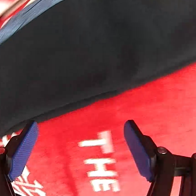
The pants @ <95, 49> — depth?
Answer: 6.0 in
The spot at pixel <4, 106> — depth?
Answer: 8.2 in
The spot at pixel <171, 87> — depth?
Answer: 5.7 in
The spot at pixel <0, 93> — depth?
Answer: 8.2 in
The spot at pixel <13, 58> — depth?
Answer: 7.6 in
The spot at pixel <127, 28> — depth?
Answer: 5.6 in
